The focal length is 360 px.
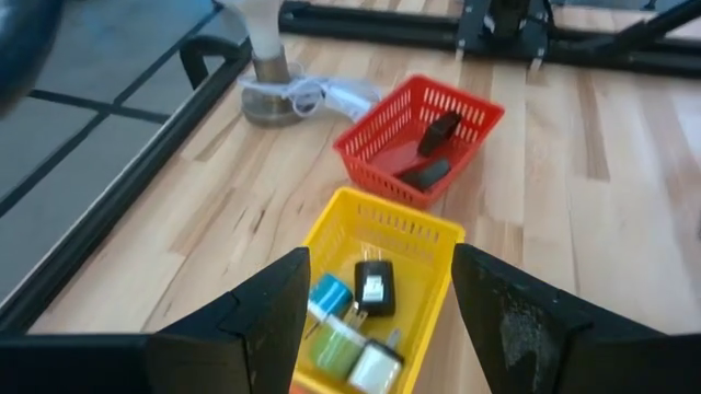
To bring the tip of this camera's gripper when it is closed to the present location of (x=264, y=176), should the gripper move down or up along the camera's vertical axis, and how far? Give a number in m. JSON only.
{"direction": "up", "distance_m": 0.046}

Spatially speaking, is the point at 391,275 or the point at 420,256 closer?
the point at 391,275

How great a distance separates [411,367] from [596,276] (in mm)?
200

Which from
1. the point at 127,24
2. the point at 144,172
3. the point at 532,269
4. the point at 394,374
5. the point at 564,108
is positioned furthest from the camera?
the point at 127,24

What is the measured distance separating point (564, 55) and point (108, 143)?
6.466ft

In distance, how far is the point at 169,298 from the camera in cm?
31.7

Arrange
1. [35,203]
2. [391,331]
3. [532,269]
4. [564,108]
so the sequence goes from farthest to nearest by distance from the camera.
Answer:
[35,203] > [564,108] > [532,269] > [391,331]

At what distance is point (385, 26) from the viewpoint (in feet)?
1.860

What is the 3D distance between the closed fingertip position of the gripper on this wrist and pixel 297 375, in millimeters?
150

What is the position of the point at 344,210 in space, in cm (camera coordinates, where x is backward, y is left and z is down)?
(-31.9, 0.8, 0.9)

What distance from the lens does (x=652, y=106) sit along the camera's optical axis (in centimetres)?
43.8

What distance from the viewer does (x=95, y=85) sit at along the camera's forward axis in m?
2.090

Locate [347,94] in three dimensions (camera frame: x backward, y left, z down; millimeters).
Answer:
(-429, 6, -128)

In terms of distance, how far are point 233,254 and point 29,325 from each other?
0.591 ft

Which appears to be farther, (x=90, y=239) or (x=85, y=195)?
(x=85, y=195)

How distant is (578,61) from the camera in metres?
0.489

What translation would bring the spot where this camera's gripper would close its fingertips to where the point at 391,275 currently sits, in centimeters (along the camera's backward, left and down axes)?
(-17.7, -2.1, 4.1)

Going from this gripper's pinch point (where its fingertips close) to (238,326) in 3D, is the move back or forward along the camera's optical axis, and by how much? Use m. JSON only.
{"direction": "back", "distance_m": 0.050}

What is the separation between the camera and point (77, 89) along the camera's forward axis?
2.074 m

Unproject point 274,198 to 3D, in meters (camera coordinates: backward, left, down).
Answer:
(-0.380, 0.084, -0.002)

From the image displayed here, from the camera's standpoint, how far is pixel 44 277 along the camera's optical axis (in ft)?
1.043

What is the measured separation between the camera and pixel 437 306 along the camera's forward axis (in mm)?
243

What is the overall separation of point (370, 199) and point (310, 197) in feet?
0.325

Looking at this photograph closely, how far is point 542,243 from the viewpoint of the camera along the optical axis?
33.1cm

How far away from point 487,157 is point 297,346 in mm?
363

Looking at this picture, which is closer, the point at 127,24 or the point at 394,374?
the point at 394,374

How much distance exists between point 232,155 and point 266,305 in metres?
0.386
